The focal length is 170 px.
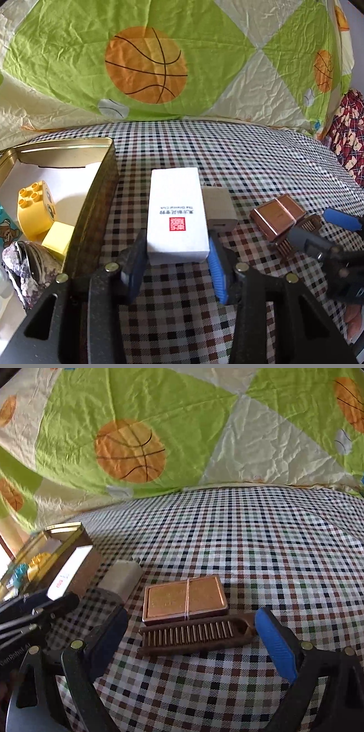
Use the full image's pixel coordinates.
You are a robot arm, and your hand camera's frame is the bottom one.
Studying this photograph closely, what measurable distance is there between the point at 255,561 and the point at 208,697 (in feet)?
0.485

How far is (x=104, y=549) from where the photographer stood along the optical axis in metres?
0.273

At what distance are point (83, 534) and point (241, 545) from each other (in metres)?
0.244

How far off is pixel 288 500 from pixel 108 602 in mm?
339

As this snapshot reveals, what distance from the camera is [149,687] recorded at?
0.336ft

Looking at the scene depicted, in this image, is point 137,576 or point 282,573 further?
point 137,576

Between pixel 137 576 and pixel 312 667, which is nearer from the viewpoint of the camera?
pixel 312 667

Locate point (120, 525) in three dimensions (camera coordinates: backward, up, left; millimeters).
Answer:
(-328, 50, 124)

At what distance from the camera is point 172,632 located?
0.127 meters

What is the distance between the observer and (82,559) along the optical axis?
0.544 ft

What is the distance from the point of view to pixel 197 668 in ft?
0.359

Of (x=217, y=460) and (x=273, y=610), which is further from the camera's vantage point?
(x=217, y=460)

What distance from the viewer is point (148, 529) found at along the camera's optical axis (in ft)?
0.937

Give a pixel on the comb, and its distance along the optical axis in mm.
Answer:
(194,635), 121 mm

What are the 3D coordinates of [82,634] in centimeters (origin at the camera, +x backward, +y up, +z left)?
(-15.0, -9.1, 11.2)

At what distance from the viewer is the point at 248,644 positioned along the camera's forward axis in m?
0.115

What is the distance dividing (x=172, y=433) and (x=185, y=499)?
0.143 metres

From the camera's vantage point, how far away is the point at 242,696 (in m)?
0.084
